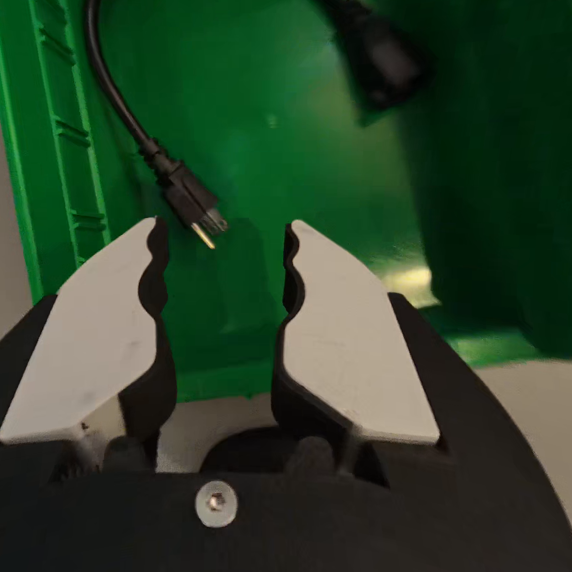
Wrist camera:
- depth reading for the green bin @ <491, 47>: 162 millimeters
- deeper object, the point at <297, 425> vs the point at <289, 246>: The point at <289, 246>
- foreground pick, the point at <136, 198> vs the point at <57, 403>: The point at <57, 403>
- depth reading for the point at <158, 388>: 71 millimeters
